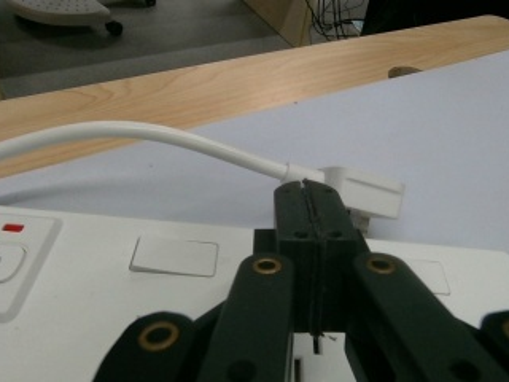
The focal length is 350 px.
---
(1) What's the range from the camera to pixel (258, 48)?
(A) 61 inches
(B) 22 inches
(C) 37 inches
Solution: A
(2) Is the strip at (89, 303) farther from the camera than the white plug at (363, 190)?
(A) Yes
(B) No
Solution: B
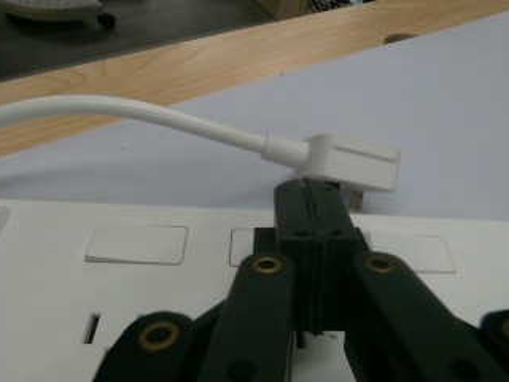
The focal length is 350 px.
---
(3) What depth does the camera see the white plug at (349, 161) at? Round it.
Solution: 5 inches
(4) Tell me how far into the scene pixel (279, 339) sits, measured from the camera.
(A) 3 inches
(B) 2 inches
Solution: B
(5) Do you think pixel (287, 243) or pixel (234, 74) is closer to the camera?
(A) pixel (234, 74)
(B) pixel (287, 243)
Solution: B
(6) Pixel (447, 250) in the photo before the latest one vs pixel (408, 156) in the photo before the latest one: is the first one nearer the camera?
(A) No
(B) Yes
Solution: B
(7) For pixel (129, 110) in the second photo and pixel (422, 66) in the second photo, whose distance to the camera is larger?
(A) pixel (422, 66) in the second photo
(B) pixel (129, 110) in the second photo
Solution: A
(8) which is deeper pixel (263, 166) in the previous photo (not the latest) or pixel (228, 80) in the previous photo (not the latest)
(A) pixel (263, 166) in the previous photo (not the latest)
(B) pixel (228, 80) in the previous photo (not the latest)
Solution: B
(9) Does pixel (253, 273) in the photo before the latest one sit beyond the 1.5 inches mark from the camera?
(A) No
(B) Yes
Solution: B
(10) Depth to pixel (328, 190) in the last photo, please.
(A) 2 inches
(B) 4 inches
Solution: B
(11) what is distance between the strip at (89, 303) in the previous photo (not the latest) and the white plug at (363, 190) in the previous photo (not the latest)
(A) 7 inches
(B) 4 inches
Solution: B
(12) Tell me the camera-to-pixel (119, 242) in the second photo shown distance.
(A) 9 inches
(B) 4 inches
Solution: B
